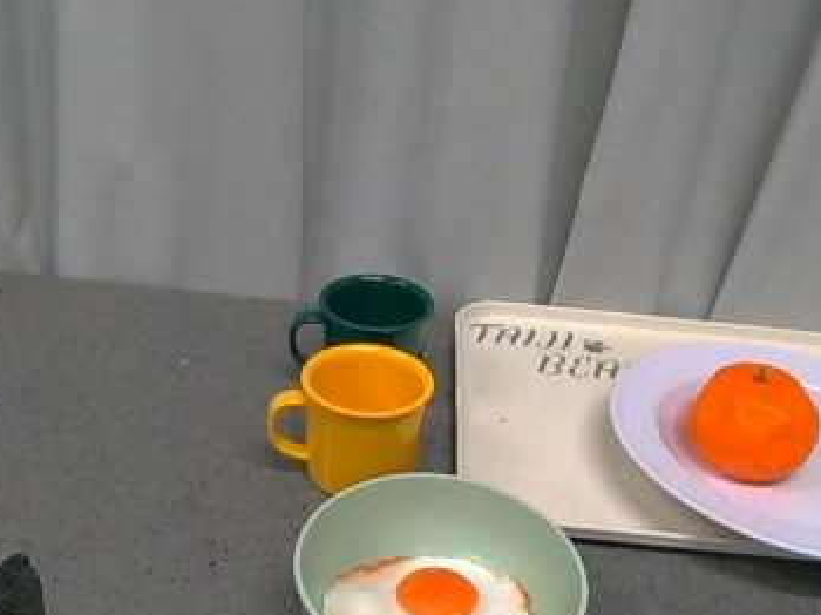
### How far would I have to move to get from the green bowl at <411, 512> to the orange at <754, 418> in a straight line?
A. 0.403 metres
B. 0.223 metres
B

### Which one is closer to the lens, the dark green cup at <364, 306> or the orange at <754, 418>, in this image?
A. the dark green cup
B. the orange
B

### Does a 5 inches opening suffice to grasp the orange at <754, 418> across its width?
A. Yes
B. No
A

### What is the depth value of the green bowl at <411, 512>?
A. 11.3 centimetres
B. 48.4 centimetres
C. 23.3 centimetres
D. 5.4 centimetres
B

